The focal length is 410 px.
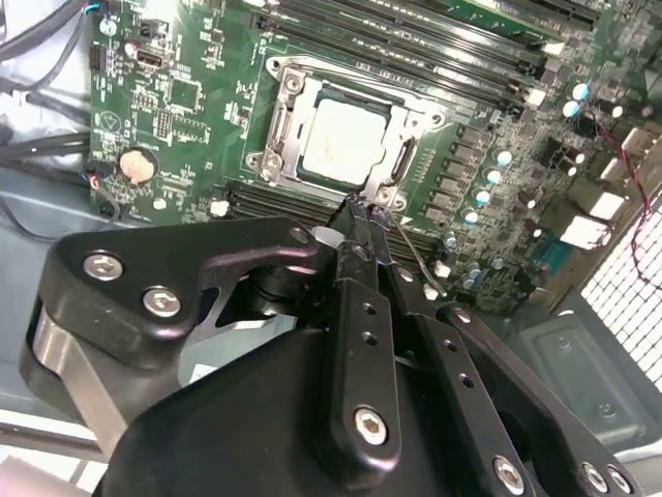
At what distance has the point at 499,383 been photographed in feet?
0.329

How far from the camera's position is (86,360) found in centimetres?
6.6

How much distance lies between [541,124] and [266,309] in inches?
8.06

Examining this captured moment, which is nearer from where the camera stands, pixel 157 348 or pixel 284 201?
pixel 157 348

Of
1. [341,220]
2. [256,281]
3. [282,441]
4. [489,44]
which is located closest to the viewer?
[282,441]

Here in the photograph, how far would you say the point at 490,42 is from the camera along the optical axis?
20.9 cm

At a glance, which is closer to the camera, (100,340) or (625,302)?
(100,340)

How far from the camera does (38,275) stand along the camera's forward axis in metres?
0.208

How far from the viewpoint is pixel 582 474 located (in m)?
0.076

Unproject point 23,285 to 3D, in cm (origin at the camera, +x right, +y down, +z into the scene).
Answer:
(-15.1, 1.9, 20.0)

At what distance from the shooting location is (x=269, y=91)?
226 mm

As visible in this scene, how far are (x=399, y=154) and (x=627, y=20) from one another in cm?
13.0

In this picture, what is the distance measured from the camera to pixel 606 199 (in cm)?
22.6

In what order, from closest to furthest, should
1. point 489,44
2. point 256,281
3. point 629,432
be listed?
1. point 256,281
2. point 629,432
3. point 489,44

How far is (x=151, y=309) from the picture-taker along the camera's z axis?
2.63 inches

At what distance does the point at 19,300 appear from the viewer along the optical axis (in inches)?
7.54

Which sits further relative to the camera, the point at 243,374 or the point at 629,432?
the point at 629,432

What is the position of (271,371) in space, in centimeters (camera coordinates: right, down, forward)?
(-1.0, 2.2, 7.2)

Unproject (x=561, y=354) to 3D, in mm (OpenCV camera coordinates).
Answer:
(129, 60, 226)

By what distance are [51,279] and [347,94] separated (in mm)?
188

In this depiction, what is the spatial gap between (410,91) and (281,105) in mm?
70

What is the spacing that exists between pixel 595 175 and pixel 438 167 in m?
0.090

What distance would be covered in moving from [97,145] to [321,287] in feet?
0.662
